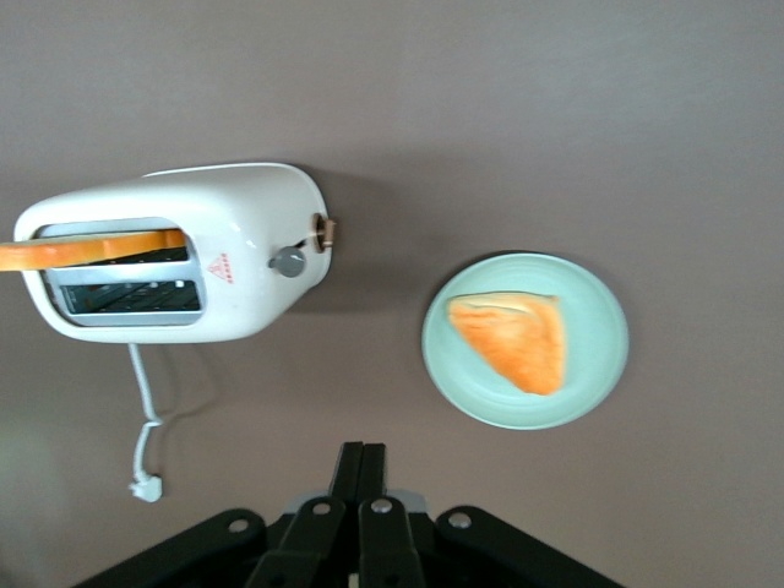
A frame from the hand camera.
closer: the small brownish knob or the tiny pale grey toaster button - The tiny pale grey toaster button.
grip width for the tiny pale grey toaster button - 0.9 in.
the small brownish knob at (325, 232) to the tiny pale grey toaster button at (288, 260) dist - 4.3 in.
